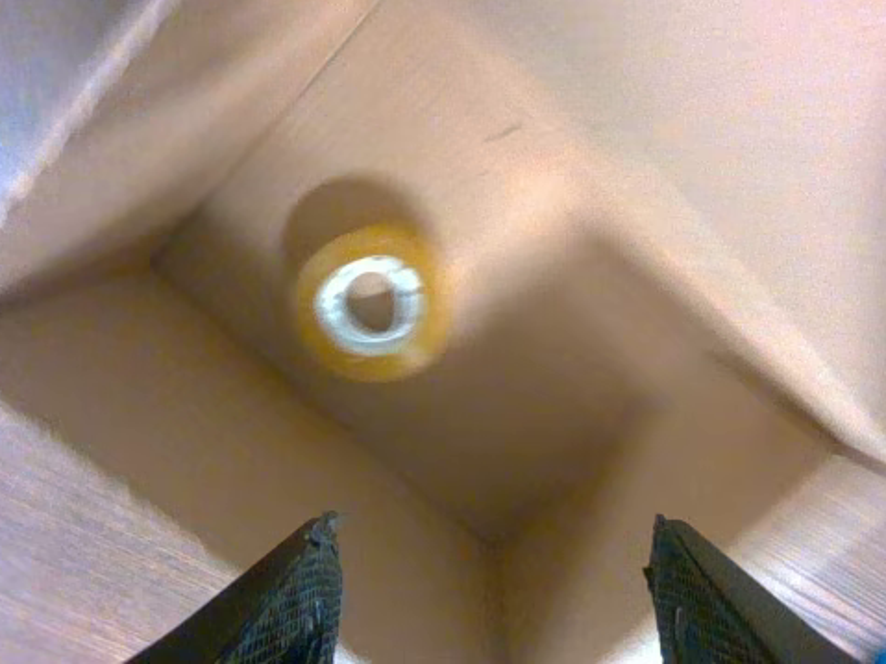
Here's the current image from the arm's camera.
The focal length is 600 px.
the yellow tape roll at (367,356) distance from lens:
22.0 cm.
the yellow tape roll at (367,356) - width:
5.5 cm.
